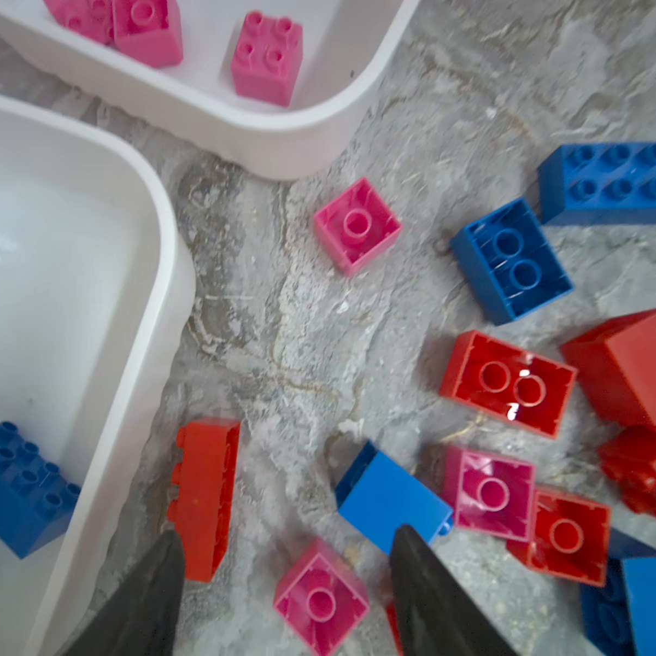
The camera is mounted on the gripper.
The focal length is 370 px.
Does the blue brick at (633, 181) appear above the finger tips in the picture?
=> yes
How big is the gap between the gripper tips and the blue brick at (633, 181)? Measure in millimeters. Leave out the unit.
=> 219
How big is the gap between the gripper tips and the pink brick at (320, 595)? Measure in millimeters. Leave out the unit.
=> 97
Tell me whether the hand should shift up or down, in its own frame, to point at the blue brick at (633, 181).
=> up
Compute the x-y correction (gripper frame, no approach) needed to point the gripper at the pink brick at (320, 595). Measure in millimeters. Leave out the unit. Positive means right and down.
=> (17, 87)
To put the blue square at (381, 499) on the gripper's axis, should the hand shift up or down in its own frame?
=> down
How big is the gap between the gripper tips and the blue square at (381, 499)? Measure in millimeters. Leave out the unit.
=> 80
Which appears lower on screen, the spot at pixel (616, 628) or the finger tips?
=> the spot at pixel (616, 628)
